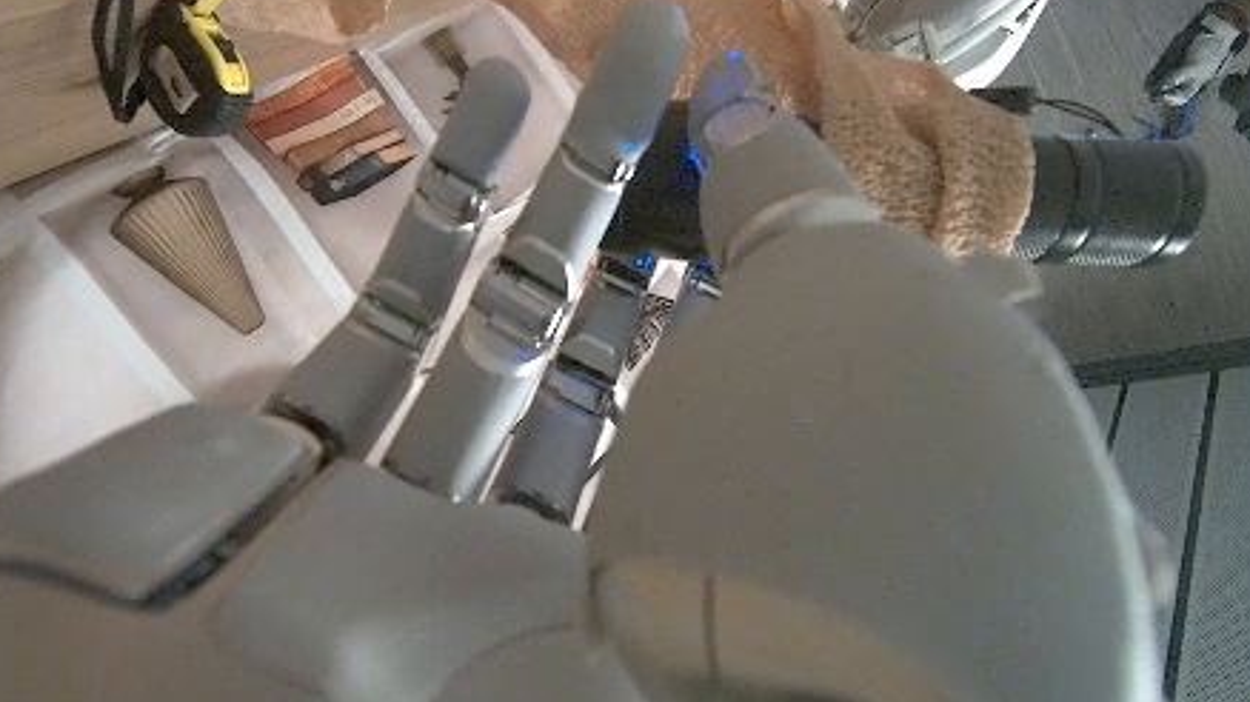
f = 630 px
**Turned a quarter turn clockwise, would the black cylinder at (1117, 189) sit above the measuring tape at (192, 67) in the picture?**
no

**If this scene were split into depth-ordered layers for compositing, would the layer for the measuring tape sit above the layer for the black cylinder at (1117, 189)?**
no

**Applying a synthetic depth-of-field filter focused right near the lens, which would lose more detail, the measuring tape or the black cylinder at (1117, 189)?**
the measuring tape

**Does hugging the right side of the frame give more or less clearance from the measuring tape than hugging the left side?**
more

